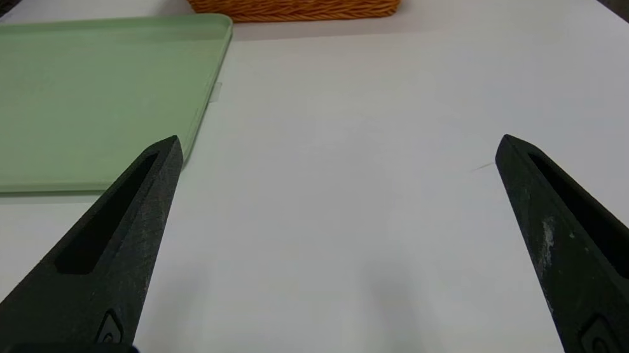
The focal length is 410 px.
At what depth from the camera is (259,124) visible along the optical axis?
317 mm

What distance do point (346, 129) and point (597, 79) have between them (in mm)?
220

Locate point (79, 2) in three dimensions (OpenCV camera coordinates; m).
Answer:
(-0.317, -0.236, 0.538)

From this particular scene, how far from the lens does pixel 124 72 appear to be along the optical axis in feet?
1.247

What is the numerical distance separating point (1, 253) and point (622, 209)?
1.188ft

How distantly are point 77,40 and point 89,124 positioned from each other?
0.588 feet

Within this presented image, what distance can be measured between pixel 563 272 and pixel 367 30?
15.21 inches

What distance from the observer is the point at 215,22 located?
44.5cm

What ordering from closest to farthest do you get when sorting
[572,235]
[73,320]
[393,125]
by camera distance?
1. [73,320]
2. [572,235]
3. [393,125]

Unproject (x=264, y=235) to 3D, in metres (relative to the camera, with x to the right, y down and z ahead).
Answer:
(-0.029, 0.034, 0.238)

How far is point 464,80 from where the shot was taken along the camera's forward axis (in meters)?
0.352

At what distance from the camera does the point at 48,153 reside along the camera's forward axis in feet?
0.972

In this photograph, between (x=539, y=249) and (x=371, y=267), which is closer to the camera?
(x=539, y=249)

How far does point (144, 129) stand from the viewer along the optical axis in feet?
1.032

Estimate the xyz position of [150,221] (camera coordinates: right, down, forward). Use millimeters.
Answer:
(-38, 10, 95)

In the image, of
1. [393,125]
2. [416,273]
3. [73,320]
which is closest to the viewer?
[73,320]

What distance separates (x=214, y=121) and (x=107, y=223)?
0.244 metres

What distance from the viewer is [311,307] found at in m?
0.204

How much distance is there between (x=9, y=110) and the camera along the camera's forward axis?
1.121ft

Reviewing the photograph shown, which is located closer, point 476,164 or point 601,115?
point 476,164

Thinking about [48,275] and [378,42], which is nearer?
[48,275]

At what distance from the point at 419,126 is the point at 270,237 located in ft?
0.474

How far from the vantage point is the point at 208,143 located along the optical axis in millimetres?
302
